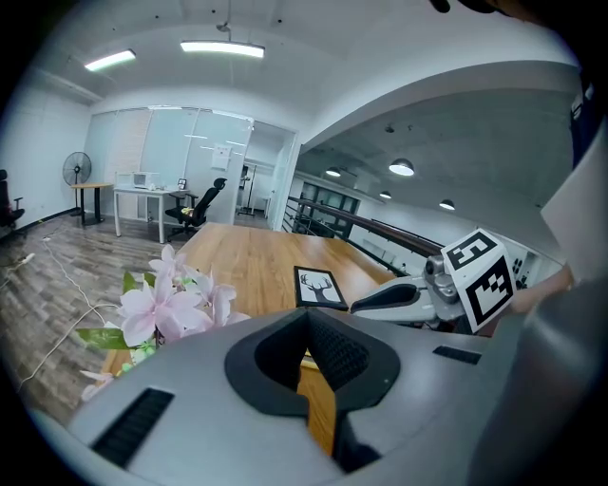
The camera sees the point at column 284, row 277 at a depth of 48 cm.
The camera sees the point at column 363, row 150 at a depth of 386 cm.
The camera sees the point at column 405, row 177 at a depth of 425 cm.
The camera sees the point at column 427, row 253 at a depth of 64 cm.
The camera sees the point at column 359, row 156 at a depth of 431 cm.
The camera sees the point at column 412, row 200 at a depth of 429 cm.
